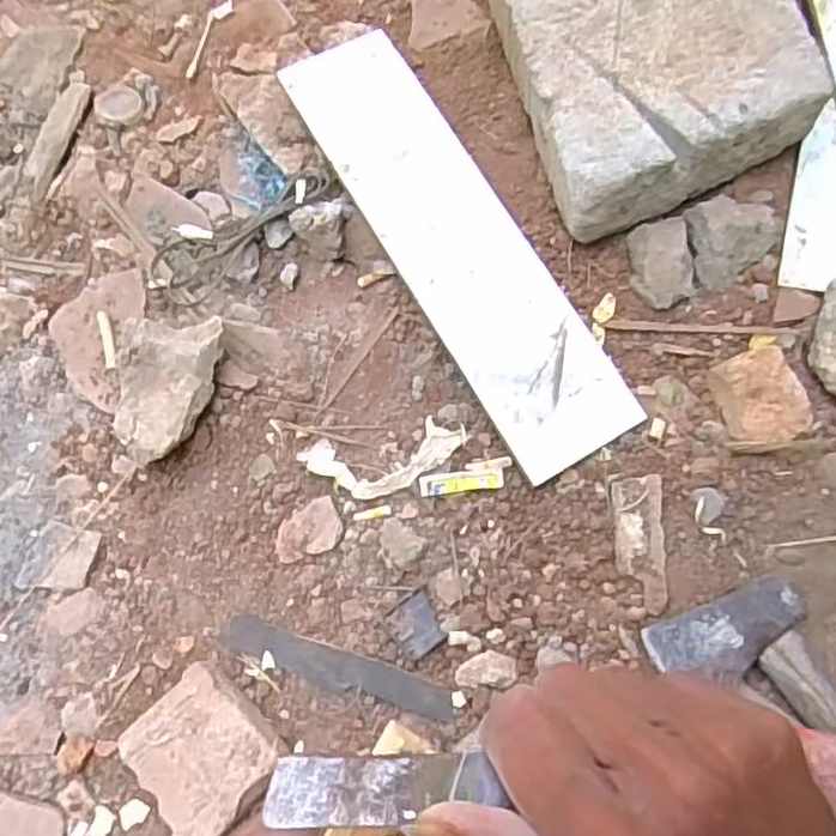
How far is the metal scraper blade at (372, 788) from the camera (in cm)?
19.8
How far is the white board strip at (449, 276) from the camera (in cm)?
57.6
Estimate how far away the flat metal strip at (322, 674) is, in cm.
51.3
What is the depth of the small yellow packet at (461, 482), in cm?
54.5
